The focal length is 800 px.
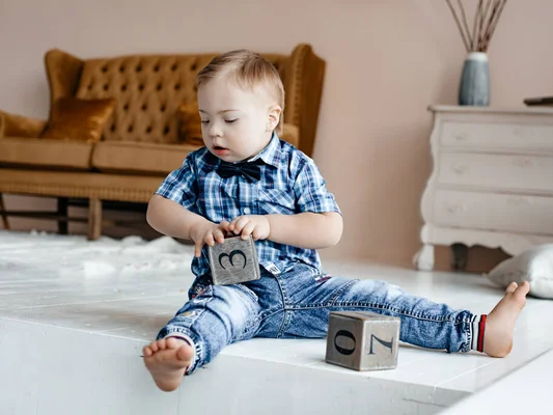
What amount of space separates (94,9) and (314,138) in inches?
73.9

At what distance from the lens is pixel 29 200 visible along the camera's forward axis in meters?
5.57

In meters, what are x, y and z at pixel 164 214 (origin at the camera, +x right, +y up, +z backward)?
(-0.21, -0.01, -1.51)

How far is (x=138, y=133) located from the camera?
16.0ft

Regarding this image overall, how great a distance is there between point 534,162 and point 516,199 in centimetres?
18

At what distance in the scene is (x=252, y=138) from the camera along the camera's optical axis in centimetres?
146

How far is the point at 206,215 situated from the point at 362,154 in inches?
120

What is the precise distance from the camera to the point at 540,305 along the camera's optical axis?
2.41 m

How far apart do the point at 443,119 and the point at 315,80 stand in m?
0.95

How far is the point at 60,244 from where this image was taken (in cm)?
376

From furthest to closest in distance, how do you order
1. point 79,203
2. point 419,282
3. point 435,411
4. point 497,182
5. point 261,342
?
point 79,203
point 497,182
point 419,282
point 261,342
point 435,411

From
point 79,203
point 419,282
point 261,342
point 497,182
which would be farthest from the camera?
point 79,203

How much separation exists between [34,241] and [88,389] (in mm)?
2594

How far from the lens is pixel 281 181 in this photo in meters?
1.53

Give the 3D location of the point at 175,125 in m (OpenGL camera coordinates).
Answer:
(-0.60, 0.49, -4.75)

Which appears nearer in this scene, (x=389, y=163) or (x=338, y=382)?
(x=338, y=382)

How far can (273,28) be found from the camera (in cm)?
475

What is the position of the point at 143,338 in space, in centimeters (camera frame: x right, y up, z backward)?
(-23, -22, -137)

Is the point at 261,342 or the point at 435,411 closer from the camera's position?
the point at 435,411

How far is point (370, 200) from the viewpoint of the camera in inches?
176

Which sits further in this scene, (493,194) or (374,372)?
(493,194)

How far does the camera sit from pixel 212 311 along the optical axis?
1300 mm

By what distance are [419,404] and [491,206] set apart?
2616mm
